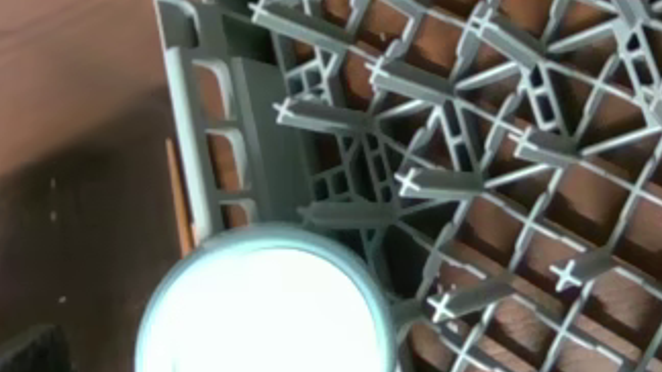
Question: Could you estimate how far the surface at [80, 90] is from the camera?
Answer: 53.7 cm

Question: Of the surface at [82, 123] and the surface at [560, 201], which one is farther from the camera?
Answer: The surface at [82, 123]

Question: Can you measure the surface at [105, 72] to the surface at [82, 123]?
Answer: 4.5 cm

Question: Please report the distance between the lens and the surface at [105, 72].
Answer: 52.3 cm

Question: How far back from the lens is the surface at [609, 15]?
Answer: 31.1 cm

